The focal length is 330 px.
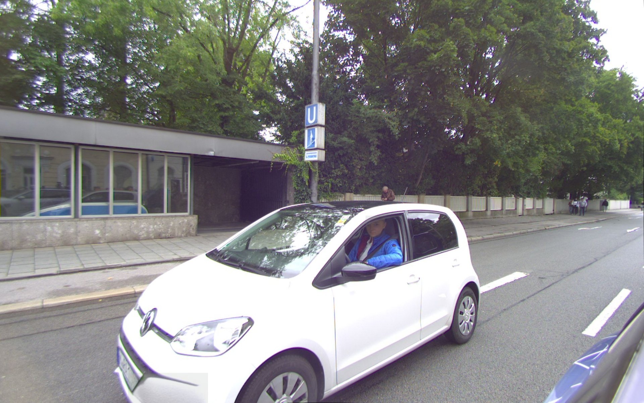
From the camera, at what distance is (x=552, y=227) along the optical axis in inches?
750

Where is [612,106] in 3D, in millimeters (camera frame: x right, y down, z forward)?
(30107, -8925, 33937)

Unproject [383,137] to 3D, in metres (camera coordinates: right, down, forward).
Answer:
(2.64, -2.30, 13.27)

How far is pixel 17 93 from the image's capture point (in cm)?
904

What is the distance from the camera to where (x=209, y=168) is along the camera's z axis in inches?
571

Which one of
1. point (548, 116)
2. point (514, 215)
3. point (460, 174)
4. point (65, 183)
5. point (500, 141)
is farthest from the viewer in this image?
point (514, 215)

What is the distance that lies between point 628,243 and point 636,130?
2913 cm

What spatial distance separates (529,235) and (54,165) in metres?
18.3

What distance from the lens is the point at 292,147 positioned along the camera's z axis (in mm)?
11778

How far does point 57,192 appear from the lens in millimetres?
11165

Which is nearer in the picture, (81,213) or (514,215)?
(81,213)

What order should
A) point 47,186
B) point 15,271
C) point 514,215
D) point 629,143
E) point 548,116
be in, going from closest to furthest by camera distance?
point 15,271 → point 47,186 → point 548,116 → point 514,215 → point 629,143

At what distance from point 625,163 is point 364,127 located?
35.2m

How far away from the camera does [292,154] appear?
38.8 feet

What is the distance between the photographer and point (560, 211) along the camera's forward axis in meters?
33.9

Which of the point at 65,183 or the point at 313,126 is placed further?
the point at 313,126

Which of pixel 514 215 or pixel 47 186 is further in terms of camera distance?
pixel 514 215

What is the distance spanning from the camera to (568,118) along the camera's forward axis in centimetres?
1707

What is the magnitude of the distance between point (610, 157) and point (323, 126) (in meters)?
37.2

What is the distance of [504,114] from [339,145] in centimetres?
747

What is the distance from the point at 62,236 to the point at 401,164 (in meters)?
12.9

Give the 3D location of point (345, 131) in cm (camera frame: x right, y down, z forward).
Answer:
(112, -253, 1318)

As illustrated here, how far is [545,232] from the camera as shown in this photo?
15655 mm
